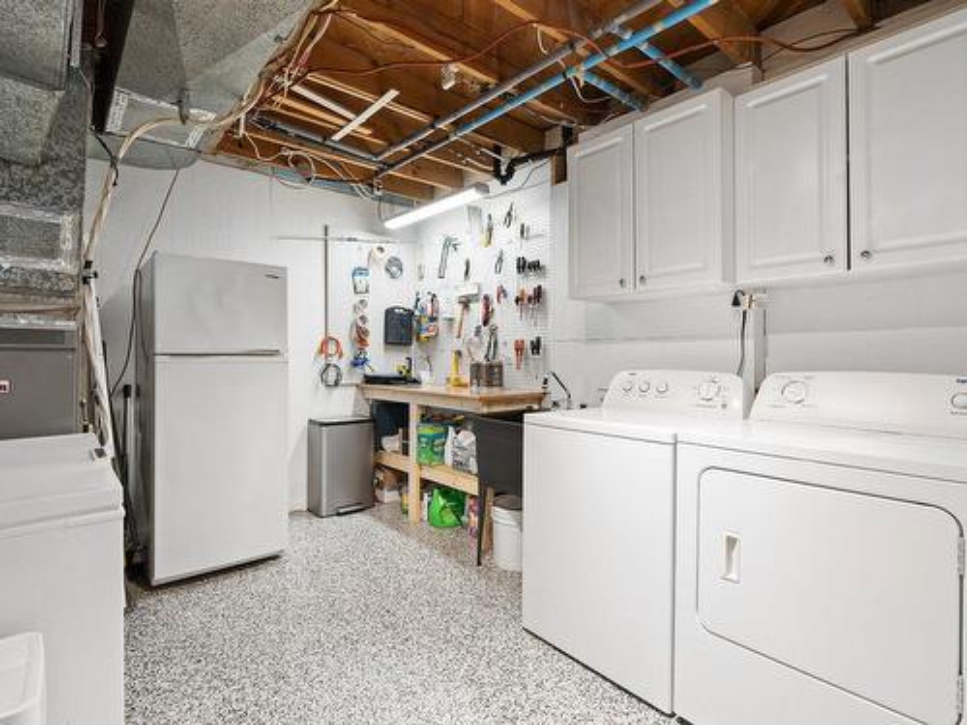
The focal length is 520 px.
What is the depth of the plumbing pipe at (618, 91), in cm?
259.6
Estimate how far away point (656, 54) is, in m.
2.31
